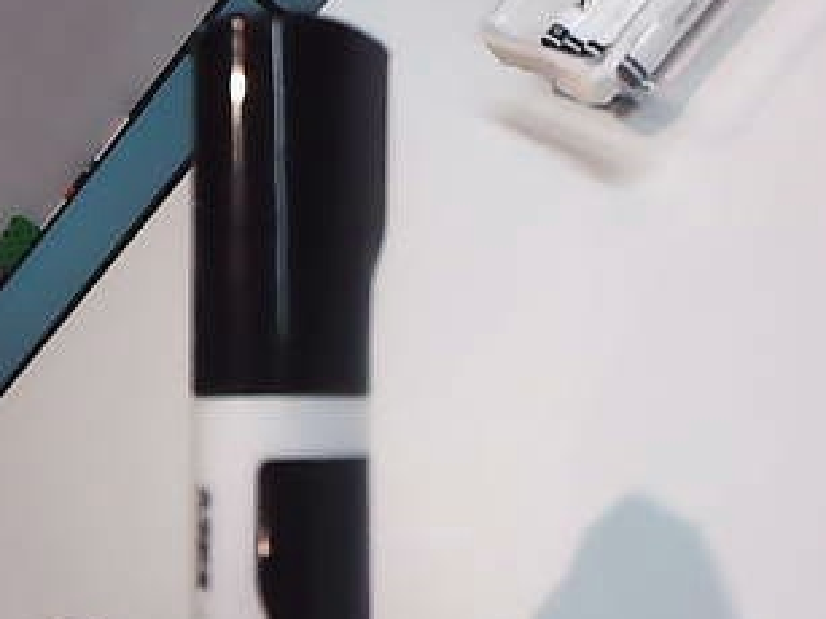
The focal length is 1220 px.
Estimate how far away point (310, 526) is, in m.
0.099
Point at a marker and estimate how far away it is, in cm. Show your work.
Location: (289, 84)
Opposite edges: (196, 495), (363, 498)
Apparent span = sqrt((363 - 196)**2 + (498 - 495)**2) = 167 px
Physical span ~ 1.4 cm
Depth = focal length * physical span / apparent span = 1220 * 1.4 / 167 = 10.2 cm
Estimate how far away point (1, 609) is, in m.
0.556
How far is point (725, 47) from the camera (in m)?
0.370
